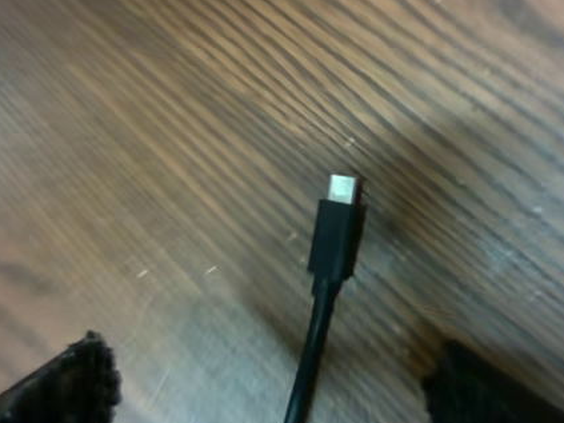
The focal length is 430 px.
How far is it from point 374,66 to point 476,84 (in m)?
0.03

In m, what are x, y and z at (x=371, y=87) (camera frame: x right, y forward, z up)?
(0.024, 0.117, 0.034)

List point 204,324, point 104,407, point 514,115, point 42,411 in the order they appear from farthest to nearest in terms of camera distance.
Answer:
point 204,324 → point 514,115 → point 104,407 → point 42,411

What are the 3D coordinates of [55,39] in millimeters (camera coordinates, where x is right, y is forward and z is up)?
(-81, 152, 62)

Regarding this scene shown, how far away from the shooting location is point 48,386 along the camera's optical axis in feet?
0.23

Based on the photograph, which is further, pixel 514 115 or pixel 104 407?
pixel 514 115

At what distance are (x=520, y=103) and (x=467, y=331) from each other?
0.06 meters

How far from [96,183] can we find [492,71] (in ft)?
0.41

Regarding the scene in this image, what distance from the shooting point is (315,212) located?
122mm

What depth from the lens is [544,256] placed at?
0.10 meters

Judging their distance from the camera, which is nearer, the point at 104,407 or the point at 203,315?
the point at 104,407

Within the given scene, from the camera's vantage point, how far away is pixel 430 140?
11.2 centimetres

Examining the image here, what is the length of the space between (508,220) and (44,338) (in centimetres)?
15.3

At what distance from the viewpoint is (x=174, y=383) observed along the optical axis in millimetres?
136

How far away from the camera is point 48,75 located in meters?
0.15

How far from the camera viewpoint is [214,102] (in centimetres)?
13.2

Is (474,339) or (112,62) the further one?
(112,62)

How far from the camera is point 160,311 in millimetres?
138

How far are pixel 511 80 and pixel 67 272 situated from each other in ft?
0.49

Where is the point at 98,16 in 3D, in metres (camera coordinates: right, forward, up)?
(-0.063, 0.147, 0.067)

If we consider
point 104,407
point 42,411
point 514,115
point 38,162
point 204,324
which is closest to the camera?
point 42,411

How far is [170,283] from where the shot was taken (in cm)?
13.7

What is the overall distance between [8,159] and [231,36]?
0.316 ft
